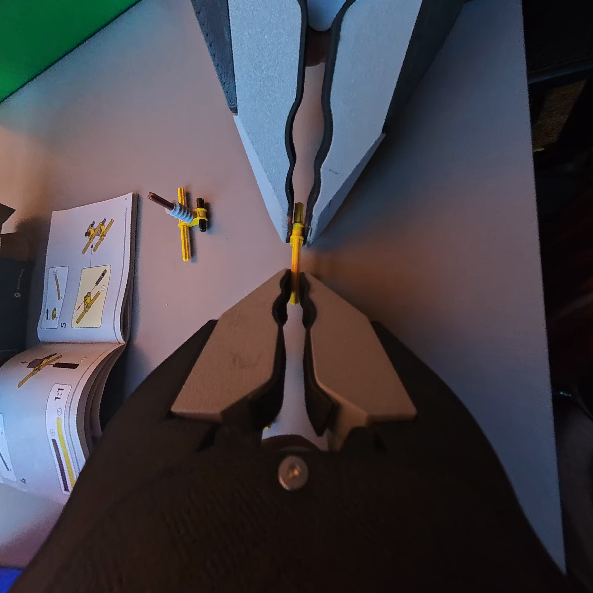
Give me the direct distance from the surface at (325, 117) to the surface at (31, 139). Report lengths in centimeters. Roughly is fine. 34 centimeters
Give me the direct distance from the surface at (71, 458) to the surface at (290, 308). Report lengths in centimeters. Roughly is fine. 17 centimeters
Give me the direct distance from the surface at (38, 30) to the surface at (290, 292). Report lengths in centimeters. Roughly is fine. 35 centimeters
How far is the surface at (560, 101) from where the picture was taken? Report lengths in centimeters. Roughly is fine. 73 centimeters
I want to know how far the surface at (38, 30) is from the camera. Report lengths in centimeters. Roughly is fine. 23 centimeters
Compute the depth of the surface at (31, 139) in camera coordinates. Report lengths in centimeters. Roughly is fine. 26 centimeters
